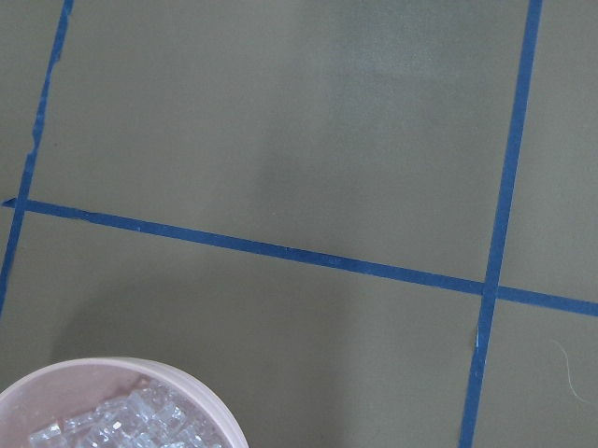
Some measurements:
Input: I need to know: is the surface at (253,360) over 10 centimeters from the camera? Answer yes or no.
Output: yes
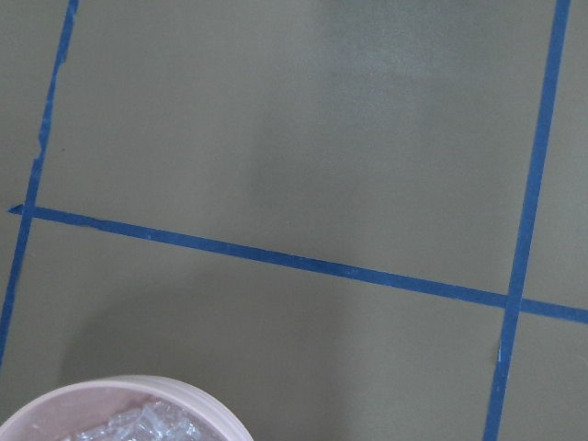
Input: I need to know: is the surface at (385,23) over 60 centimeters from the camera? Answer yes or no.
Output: no
